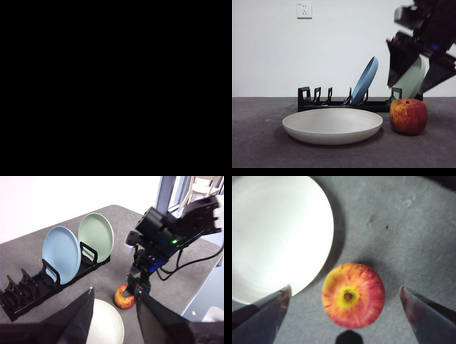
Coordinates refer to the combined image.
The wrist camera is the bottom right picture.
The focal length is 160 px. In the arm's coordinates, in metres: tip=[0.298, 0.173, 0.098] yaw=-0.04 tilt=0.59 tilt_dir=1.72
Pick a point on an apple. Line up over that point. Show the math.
Apple: pixel (353, 295)
Going straight down, the gripper lands at: (349, 290)
Error right in the picture ≈ 0.004 m
Error up in the picture ≈ -0.005 m
Picture right, in the arm's axes = (cos(yaw), sin(yaw)) = (cos(-0.04), sin(-0.04)) = (0.999, -0.040)
Picture up, in the arm's axes = (-sin(yaw), cos(yaw)) = (0.040, 0.999)
Move = error right * picture right + error up * picture up = 0.004 * (0.999, -0.040) + (-0.005) * (0.040, 0.999) = (0.004, -0.005) m
Target = tip + move = (0.298, 0.173) + (0.004, -0.005) = (0.302, 0.168) m
Length of the move = sqrt(0.004^2 + (-0.005)^2) = 0.006 m
Lined up to begin with (within 0.02 m)? 0.006 < 0.02, so yes
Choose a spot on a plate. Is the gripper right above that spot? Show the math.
Plate: pixel (275, 235)
Going straight down, the gripper lands at: (349, 290)
Error right in the picture ≈ -0.123 m
Error up in the picture ≈ 0.085 m
Picture right, in the arm's axes = (cos(yaw), sin(yaw)) = (cos(-0.04), sin(-0.04)) = (0.999, -0.040)
Picture up, in the arm's axes = (-sin(yaw), cos(yaw)) = (0.040, 0.999)
Move = error right * picture right + error up * picture up = -0.123 * (0.999, -0.040) + 0.085 * (0.040, 0.999) = (-0.119, 0.090) m
Target = tip + move = (0.298, 0.173) + (-0.119, 0.090) = (0.179, 0.263) m
Length of the move = sqrt((-0.119)^2 + 0.090^2) = 0.149 m
Lined up (within 0.02 m)? 0.149 >= 0.02, so no
